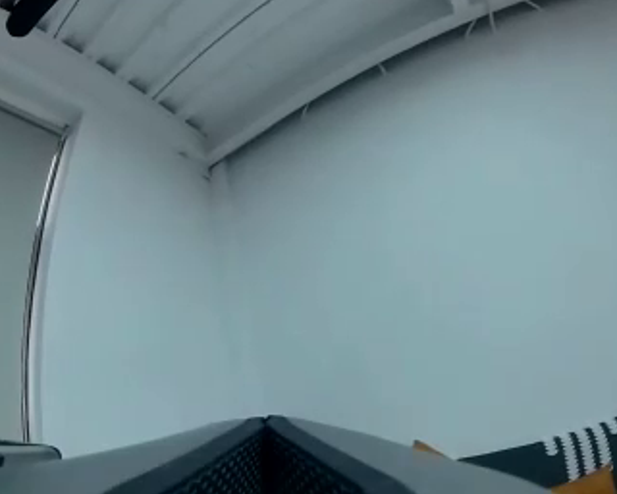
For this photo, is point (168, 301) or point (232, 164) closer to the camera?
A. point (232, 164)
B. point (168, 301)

B

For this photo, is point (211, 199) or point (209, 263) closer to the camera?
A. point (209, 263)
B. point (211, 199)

A

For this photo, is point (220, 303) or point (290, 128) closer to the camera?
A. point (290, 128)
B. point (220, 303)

B

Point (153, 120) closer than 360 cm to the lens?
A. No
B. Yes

B

